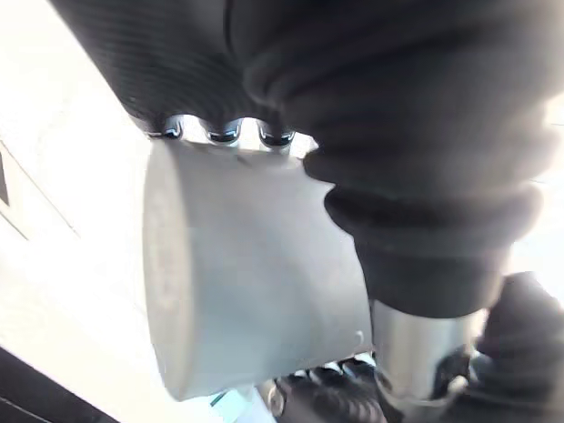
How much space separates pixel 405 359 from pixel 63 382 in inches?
8.07

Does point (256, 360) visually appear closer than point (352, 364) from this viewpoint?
Yes

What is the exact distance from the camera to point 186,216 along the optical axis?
0.07 meters

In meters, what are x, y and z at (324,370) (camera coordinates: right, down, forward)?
(0.019, 0.071, 0.121)

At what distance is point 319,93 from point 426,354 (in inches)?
2.71

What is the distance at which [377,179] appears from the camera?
0.05 metres

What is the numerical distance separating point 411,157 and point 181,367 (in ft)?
0.26

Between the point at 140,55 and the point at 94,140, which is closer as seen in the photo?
the point at 140,55

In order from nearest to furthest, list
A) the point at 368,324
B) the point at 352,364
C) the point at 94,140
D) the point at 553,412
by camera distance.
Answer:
the point at 553,412, the point at 368,324, the point at 352,364, the point at 94,140

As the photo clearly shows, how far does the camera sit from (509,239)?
2.11 inches

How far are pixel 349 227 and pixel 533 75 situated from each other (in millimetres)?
40

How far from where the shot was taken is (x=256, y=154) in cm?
8.9

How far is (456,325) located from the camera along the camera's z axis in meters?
0.06

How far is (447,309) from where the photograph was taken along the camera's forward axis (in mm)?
62

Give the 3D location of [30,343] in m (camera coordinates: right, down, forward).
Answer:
(-0.145, 0.076, 0.159)

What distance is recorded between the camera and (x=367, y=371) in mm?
120

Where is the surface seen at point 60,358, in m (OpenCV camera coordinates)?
(-0.144, 0.096, 0.179)

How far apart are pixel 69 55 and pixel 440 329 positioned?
0.73 meters

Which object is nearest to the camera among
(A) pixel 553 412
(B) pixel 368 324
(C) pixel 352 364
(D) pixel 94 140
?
(A) pixel 553 412

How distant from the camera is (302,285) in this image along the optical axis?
76mm

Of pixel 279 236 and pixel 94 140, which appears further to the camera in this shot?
pixel 94 140

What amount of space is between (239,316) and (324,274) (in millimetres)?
26

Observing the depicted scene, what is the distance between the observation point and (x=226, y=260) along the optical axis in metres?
0.07
